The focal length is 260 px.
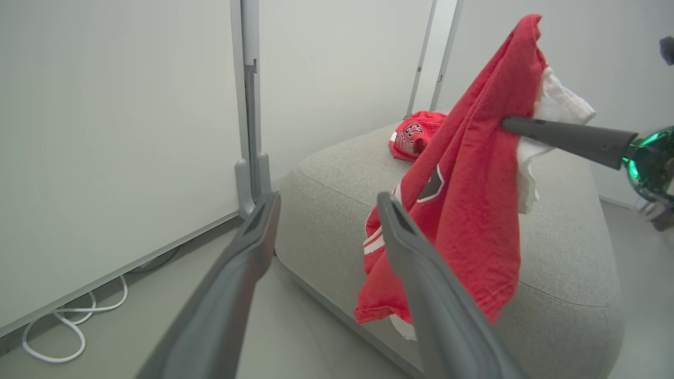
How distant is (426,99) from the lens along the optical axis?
146.5cm

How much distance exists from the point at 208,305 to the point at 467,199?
0.213m

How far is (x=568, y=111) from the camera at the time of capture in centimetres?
17.7

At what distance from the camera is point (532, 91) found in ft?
0.625

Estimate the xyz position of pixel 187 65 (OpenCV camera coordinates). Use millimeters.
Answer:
(-312, -244, 529)

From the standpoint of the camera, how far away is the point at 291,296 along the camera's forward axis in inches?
25.01

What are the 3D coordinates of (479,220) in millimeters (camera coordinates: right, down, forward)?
(122, 33, 220)

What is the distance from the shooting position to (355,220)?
410mm

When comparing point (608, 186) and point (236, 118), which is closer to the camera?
point (236, 118)

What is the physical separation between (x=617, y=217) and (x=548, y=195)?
1114 millimetres

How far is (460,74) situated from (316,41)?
0.884 meters

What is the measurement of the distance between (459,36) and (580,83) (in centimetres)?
55.7

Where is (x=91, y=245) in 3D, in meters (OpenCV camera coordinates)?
(-0.493, 0.127, 0.496)

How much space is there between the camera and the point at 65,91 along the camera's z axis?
0.389 metres

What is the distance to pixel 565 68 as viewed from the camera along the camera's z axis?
1012 millimetres

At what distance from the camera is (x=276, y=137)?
2.643 ft

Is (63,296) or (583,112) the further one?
(63,296)

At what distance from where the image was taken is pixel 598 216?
1.384 feet

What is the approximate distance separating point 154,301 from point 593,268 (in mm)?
808

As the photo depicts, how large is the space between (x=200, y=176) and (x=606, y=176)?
5.550ft

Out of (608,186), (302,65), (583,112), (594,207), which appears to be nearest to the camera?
(583,112)

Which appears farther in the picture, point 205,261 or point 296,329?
point 205,261

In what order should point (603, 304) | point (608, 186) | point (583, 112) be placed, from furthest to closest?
point (608, 186) > point (603, 304) > point (583, 112)
